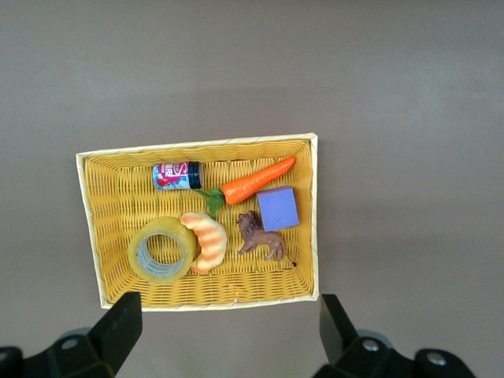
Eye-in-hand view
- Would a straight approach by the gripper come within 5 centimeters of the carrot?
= yes
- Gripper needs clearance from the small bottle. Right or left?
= right
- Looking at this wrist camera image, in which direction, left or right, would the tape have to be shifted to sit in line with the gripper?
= right
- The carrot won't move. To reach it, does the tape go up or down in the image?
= up
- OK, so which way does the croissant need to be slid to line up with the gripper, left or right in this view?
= right
